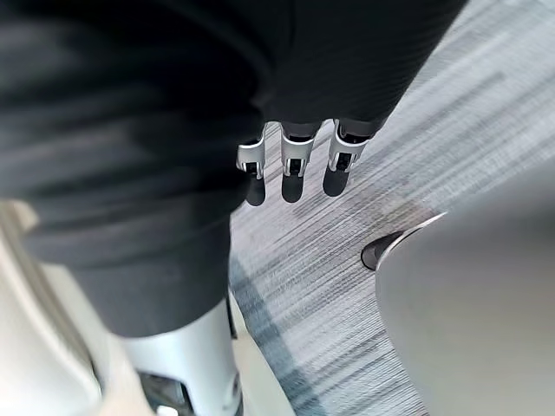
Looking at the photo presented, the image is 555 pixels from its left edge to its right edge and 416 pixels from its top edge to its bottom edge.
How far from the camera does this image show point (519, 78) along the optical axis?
53.3 centimetres

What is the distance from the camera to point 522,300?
0.128m

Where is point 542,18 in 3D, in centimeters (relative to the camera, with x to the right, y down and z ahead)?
(58.4, -43.2, 53.4)

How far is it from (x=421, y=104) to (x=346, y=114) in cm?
61.1

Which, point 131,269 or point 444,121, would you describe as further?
point 444,121

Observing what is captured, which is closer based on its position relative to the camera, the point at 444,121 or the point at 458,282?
the point at 458,282

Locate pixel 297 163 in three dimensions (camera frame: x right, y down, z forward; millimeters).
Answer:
(16, -34, 162)

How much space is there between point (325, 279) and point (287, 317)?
11.9 centimetres

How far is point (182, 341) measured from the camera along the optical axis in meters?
0.064

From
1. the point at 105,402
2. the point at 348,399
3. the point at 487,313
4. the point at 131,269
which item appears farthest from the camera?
the point at 348,399

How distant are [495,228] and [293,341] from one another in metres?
0.497

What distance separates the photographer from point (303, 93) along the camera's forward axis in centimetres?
7.5

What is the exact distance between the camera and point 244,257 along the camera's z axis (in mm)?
622

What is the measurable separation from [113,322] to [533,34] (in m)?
0.870

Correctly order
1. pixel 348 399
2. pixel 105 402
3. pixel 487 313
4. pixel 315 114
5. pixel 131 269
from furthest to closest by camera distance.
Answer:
pixel 348 399, pixel 105 402, pixel 487 313, pixel 315 114, pixel 131 269

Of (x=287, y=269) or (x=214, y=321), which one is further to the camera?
(x=287, y=269)

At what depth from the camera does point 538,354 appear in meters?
0.121

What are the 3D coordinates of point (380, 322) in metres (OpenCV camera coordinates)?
(0.217, 0.208, 0.523)

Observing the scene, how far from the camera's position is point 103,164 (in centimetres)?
4.6

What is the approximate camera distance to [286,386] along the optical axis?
55.1 centimetres

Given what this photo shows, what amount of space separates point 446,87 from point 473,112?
0.264 ft

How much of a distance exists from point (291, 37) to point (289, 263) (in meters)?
0.553

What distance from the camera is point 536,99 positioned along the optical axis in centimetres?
51.8
